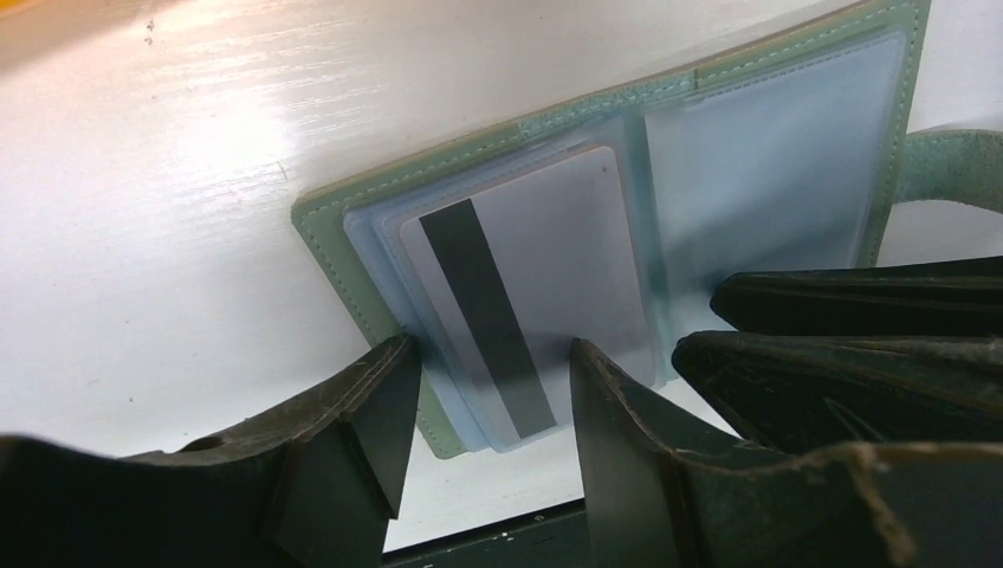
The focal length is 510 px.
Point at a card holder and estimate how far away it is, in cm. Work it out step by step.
Pixel: (562, 230)
Edges: (367, 337), (899, 143)
Apparent size = sqrt((899 - 367)^2 + (337 - 143)^2) = 566 px
True size: about 16.2 cm
Depth = focal length * true size / apparent size = 510 * 16.2 / 566 = 14.6 cm
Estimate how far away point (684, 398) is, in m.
0.189
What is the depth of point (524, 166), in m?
0.126
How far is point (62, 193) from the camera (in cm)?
11.3
